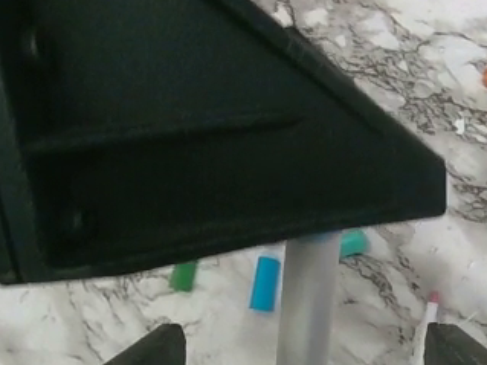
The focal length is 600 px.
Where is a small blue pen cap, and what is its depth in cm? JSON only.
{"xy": [266, 269], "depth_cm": 34.1}
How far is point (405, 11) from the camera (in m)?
0.34
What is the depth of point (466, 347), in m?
0.12
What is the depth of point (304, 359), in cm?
16.6
